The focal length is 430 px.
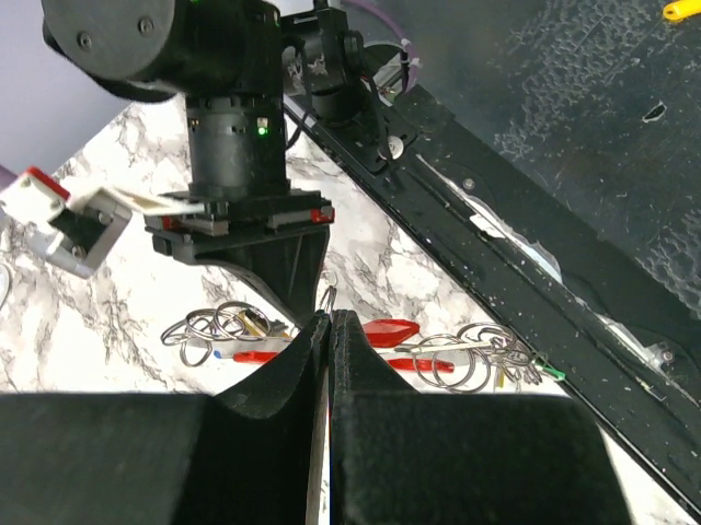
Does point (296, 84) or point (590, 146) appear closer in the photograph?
point (296, 84)

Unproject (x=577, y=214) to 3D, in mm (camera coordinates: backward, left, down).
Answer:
(-423, -221, -53)

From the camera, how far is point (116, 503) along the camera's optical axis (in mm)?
29

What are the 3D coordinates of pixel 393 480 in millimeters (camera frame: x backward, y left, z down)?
(-29, -3, 15)

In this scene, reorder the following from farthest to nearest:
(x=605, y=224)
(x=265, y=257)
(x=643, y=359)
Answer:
1. (x=605, y=224)
2. (x=643, y=359)
3. (x=265, y=257)

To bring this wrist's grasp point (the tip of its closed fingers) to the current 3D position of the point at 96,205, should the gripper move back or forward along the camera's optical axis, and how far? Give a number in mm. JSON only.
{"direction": "forward", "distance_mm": 49}

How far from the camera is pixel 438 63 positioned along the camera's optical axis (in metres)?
0.504

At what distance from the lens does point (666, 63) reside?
17.38 inches

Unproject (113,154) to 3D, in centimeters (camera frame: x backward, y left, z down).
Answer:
(-59.0, 33.4, -15.8)

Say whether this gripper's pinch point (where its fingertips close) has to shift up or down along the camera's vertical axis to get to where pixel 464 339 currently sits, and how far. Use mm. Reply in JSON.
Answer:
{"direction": "down", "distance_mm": 51}

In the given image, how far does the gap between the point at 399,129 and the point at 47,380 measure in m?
0.519

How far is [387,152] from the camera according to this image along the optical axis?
18.76 inches

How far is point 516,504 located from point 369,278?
1.408ft

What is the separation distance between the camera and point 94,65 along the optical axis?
164 mm

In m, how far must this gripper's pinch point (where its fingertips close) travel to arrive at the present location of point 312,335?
0.035

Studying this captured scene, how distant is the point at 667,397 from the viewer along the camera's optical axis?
0.367 meters

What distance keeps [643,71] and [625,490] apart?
0.410m

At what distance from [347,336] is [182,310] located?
1.432 ft

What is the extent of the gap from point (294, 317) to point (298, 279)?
2.9 centimetres

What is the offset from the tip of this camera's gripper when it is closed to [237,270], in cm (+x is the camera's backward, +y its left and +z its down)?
(-10.3, 6.2, -1.7)

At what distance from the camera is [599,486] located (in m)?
0.029

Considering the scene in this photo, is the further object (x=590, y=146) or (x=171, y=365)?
(x=171, y=365)

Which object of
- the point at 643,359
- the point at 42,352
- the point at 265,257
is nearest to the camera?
the point at 265,257

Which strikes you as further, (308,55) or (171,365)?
(171,365)

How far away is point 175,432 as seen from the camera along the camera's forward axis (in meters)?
0.032

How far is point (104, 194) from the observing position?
0.201m

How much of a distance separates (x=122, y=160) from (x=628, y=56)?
24.77 inches
